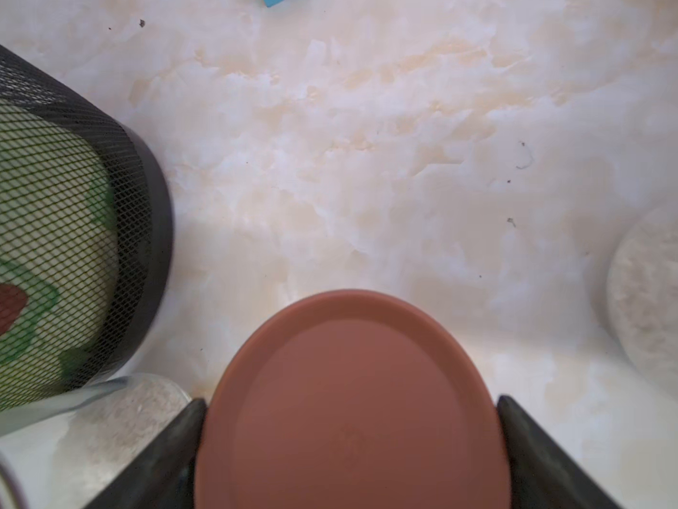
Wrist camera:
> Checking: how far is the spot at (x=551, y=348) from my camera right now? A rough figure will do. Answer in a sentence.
I'd estimate 6 in.
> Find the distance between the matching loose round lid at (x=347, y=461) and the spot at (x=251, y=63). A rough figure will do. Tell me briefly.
Roughly 8 in.
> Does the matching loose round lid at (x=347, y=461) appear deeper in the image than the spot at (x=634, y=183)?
no
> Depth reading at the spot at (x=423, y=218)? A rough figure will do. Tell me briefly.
7 in or so.
